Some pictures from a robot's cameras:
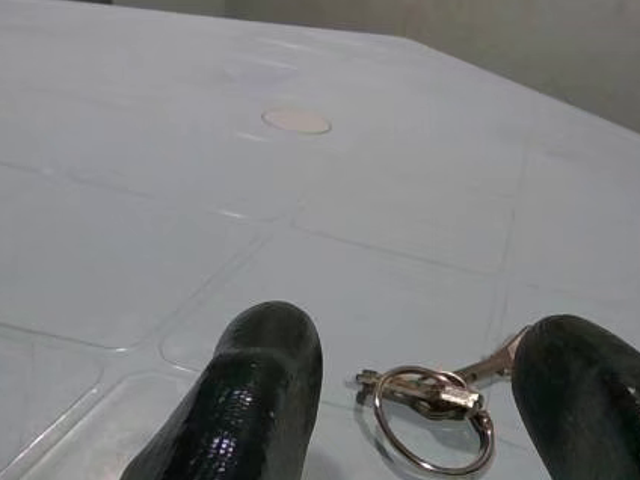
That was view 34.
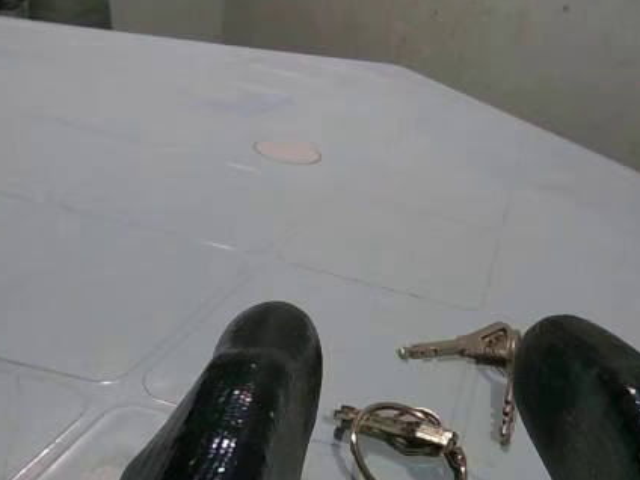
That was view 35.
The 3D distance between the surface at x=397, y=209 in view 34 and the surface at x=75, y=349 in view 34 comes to 18.7 centimeters.
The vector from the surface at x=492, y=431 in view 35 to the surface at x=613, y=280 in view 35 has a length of 18.9 centimeters.
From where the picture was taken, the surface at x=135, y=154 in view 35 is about 39.2 centimeters away.
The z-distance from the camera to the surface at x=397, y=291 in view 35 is 28.7 centimeters.
